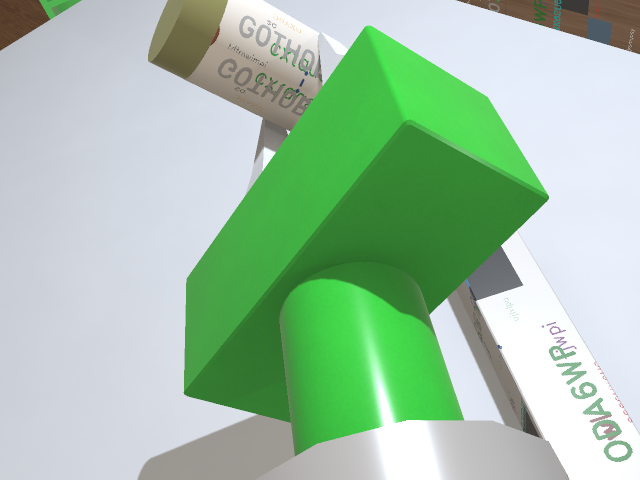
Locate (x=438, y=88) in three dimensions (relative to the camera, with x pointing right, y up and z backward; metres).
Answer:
(0.033, 0.043, -0.189)

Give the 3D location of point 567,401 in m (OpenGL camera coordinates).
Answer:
(0.127, -0.083, -0.344)

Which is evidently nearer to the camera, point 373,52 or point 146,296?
point 373,52

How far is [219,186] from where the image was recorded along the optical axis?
1.872 ft

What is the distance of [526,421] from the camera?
36.1 cm

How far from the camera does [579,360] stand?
0.357m

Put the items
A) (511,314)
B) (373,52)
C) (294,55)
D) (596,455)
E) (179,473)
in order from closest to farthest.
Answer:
(373,52) → (294,55) → (596,455) → (511,314) → (179,473)

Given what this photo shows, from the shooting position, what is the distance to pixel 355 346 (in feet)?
0.523

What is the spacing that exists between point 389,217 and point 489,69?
1.514ft

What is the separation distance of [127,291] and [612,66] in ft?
1.428

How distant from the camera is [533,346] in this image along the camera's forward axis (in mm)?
368

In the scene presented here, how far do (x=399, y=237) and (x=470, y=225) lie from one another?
19 millimetres

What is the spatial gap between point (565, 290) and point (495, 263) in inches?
2.33

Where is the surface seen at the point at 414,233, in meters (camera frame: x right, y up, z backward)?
(0.025, 0.002, -0.180)

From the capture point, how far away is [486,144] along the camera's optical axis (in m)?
0.178

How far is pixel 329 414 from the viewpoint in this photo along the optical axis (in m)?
0.150

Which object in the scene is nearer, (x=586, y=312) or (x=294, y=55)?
(x=294, y=55)

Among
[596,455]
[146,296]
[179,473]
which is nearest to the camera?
[596,455]

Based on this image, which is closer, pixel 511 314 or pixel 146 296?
pixel 511 314

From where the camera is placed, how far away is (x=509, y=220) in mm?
181

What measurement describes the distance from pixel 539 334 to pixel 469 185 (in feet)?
0.744

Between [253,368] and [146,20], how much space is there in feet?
2.219

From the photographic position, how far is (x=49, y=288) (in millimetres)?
536
